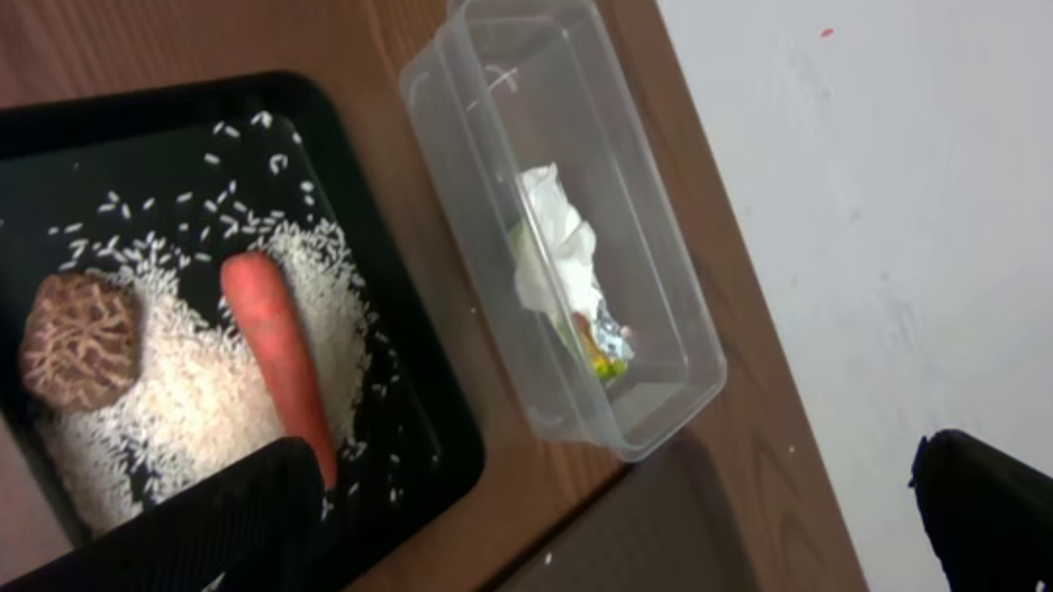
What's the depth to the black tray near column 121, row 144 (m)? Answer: roughly 0.329 m
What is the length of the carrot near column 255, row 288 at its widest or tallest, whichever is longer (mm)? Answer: roughly 136 mm
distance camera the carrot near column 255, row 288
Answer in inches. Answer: roughly 13.2 in
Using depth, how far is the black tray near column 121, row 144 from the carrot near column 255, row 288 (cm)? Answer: roughly 10.2 cm
